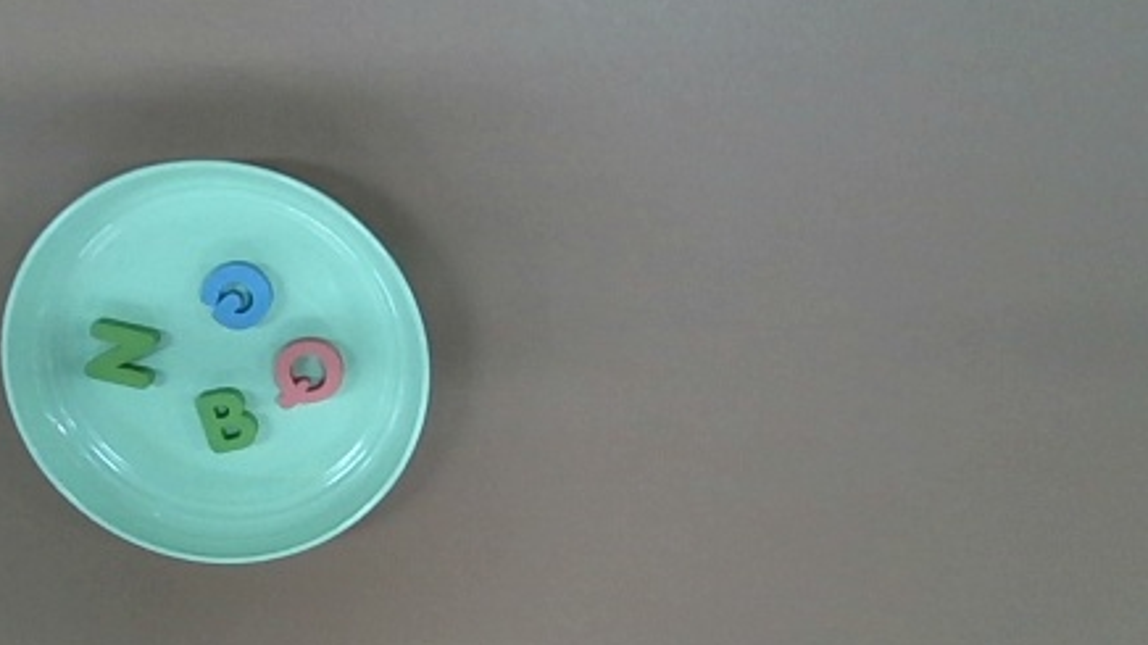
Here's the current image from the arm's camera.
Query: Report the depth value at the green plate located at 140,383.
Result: about 49.1 cm
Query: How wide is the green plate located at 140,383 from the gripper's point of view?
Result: about 19.7 cm
